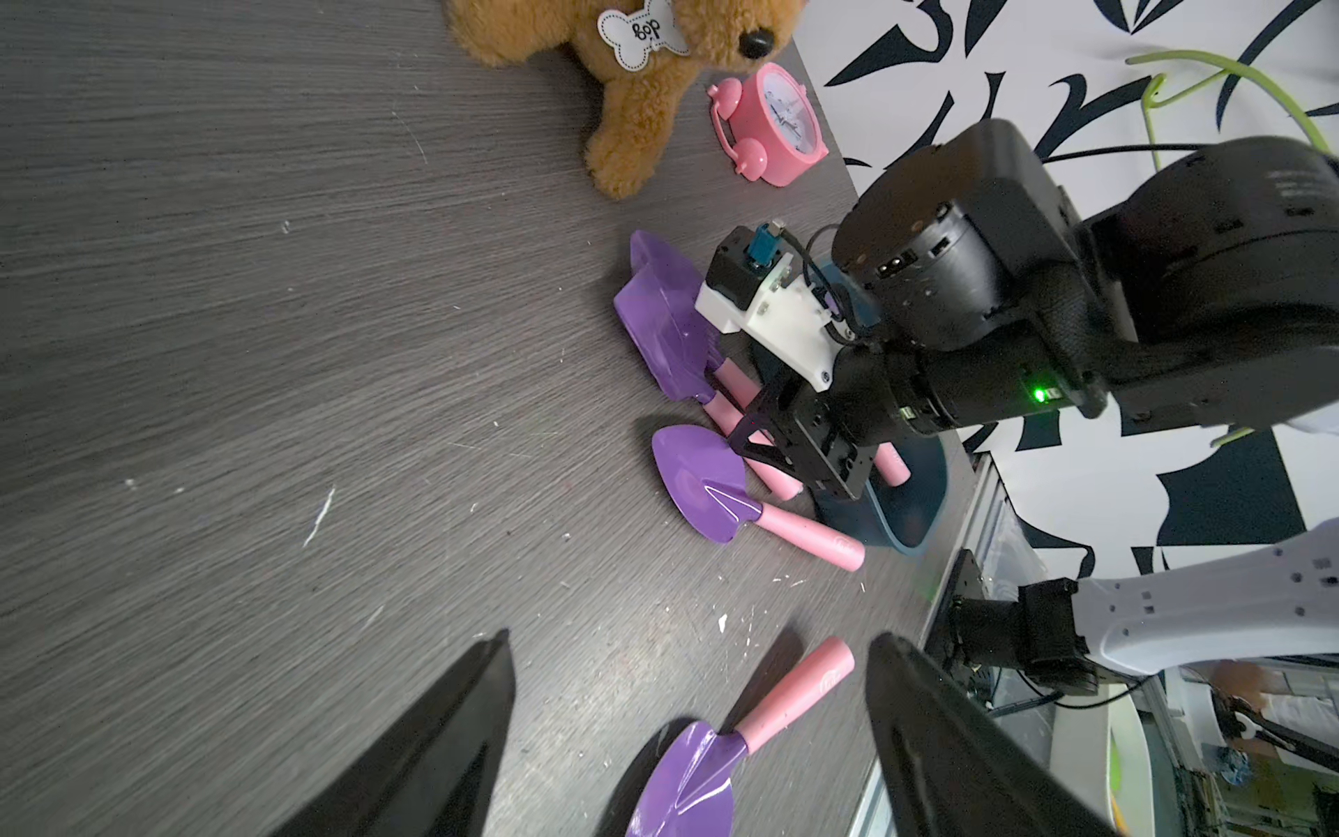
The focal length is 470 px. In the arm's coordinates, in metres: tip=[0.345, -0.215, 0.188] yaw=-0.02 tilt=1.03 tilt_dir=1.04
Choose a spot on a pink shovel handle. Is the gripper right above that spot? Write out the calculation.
Pink shovel handle: at (830, 664)
Going straight down, the gripper lands at: (452, 628)
Gap right in the image: about 0.250 m
Gap up in the image: about -0.029 m
Image right, in the arm's axes = (cos(yaw), sin(yaw)) = (cos(-0.02), sin(-0.02)) = (1.000, -0.020)
Image up, in the arm's axes = (-sin(yaw), cos(yaw)) = (0.020, 1.000)
Move = gap right * image right + gap up * image up = 0.250 * (1.000, -0.020) + (-0.029) * (0.020, 1.000) = (0.249, -0.034) m
New position = tip + move = (0.345, -0.215) + (0.249, -0.034) = (0.594, -0.249) m
Length of the move = sqrt(0.249^2 + (-0.034)^2) = 0.251 m
Lined up (within 0.02 m)? 0.251 >= 0.02, so no
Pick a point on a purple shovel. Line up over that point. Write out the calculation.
Purple shovel: at (685, 806)
Going straight down, the gripper lands at: (452, 628)
Gap right in the image: about 0.142 m
Gap up in the image: about -0.093 m
Image right, in the arm's axes = (cos(yaw), sin(yaw)) = (cos(-0.02), sin(-0.02)) = (1.000, -0.020)
Image up, in the arm's axes = (-sin(yaw), cos(yaw)) = (0.020, 1.000)
Move = gap right * image right + gap up * image up = 0.142 * (1.000, -0.020) + (-0.093) * (0.020, 1.000) = (0.140, -0.096) m
New position = tip + move = (0.345, -0.215) + (0.140, -0.096) = (0.485, -0.311) m
Length of the move = sqrt(0.140^2 + (-0.096)^2) = 0.170 m
Already lined up (within 0.02 m)? 0.170 >= 0.02, so no
